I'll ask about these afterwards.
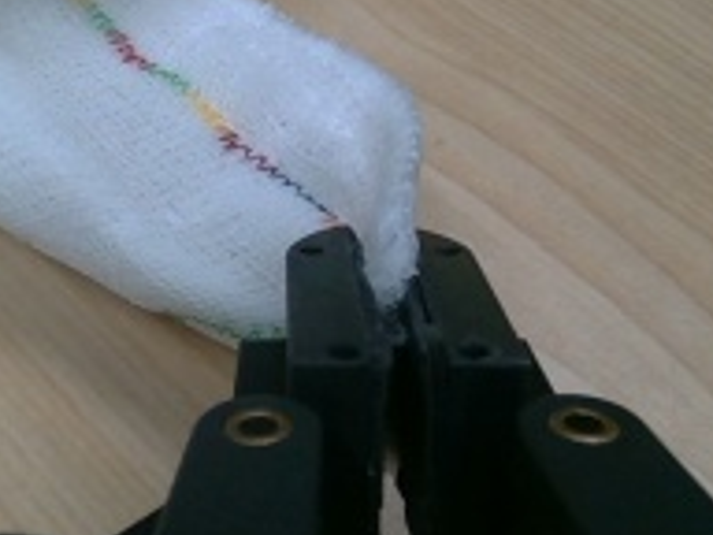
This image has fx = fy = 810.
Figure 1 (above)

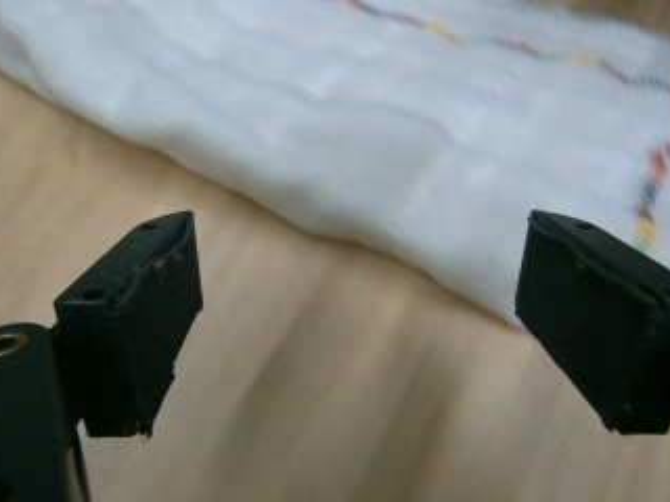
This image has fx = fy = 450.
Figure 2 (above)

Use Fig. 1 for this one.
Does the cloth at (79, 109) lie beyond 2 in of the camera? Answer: yep
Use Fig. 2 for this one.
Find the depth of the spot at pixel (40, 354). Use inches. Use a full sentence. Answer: The camera is separated from the spot at pixel (40, 354) by 2.5 in.
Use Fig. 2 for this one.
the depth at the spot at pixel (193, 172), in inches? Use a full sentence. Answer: The photo places the spot at pixel (193, 172) at a depth of 6.2 in.
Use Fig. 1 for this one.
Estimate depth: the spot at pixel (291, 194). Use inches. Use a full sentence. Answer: In camera coordinates, the spot at pixel (291, 194) has a depth of 4.1 in.
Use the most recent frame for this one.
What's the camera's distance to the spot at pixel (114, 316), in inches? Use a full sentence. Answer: The spot at pixel (114, 316) sits 2.6 in from the camera.
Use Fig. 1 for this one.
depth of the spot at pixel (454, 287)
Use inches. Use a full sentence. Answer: The estimated depth of the spot at pixel (454, 287) from the camera is 3.5 in.
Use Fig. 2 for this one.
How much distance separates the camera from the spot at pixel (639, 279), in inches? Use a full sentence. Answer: The estimated depth of the spot at pixel (639, 279) from the camera is 2.7 in.
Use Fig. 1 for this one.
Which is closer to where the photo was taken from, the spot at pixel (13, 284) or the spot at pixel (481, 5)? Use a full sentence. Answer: Comparing the spot at pixel (13, 284) and the spot at pixel (481, 5), the smaller distance from the camera belongs to the spot at pixel (13, 284).
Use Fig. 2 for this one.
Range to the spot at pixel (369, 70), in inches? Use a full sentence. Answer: The distance from the camera to the spot at pixel (369, 70) is 6.9 in.
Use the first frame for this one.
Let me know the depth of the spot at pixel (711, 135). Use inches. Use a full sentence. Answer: The range from the camera to the spot at pixel (711, 135) is 6.7 in.
